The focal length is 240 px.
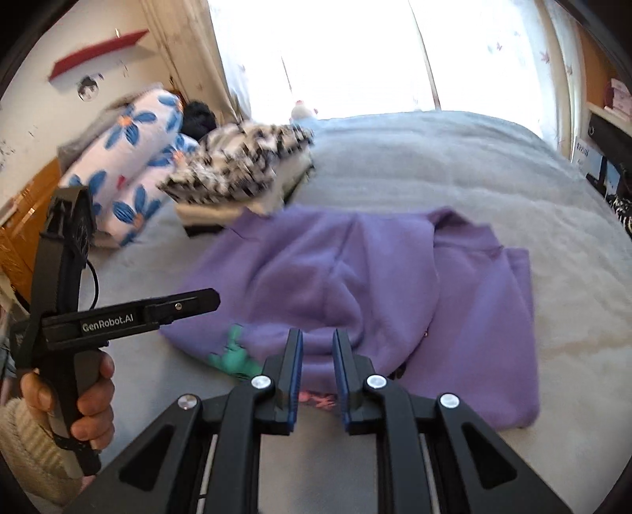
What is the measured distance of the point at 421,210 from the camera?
0.397m

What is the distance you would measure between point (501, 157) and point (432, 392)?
0.652 meters

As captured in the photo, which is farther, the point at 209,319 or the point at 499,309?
the point at 209,319

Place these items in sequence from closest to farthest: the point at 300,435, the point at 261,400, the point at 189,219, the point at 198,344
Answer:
the point at 261,400 < the point at 300,435 < the point at 198,344 < the point at 189,219

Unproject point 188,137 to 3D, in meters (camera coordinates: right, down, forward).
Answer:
(-0.612, -0.644, 0.907)

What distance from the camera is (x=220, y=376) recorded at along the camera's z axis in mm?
263

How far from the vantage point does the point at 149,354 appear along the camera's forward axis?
0.307 meters

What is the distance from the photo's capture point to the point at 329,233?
31.6cm

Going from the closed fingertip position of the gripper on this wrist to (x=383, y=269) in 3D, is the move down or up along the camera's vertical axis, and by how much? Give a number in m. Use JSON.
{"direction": "up", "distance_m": 0.040}

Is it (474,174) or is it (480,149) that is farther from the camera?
(480,149)

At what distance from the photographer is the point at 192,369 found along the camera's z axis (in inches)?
10.93

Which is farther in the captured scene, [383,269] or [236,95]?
[236,95]

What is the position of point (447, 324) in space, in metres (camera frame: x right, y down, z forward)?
(0.146, 0.058, 0.240)

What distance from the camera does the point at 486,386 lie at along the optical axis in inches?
6.97

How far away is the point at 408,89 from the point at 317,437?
1330 mm

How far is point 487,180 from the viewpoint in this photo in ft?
1.372

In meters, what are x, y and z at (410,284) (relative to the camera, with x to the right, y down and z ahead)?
(0.102, 0.013, 0.250)

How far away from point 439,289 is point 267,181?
1.169 feet

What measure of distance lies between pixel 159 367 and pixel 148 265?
0.334m

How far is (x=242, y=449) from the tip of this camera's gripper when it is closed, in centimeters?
8.7

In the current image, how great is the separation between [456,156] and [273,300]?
23.22 inches

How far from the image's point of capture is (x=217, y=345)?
0.278 m

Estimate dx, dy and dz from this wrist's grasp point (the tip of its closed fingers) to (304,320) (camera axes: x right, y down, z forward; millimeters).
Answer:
(-14, 14, 124)

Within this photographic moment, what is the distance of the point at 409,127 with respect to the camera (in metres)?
0.719

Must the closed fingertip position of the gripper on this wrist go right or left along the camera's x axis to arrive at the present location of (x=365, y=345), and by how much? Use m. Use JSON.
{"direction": "right", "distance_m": 0.046}

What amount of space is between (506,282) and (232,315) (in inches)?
14.38

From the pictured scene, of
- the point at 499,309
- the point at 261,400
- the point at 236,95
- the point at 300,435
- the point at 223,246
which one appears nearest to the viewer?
the point at 261,400
